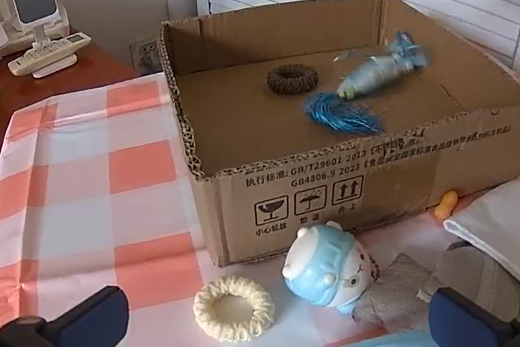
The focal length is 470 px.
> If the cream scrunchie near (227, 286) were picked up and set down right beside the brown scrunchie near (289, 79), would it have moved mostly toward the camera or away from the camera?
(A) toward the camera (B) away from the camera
B
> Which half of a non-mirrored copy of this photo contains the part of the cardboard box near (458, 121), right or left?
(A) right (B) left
A
